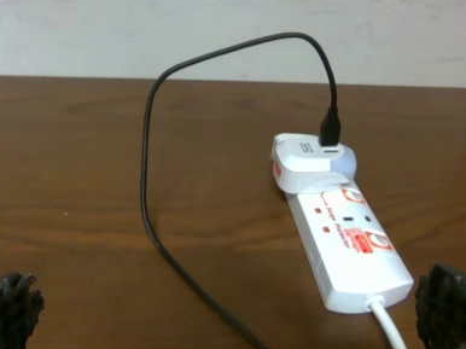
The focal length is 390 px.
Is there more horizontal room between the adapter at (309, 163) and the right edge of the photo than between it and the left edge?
no

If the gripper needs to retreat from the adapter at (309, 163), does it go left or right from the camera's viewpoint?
left

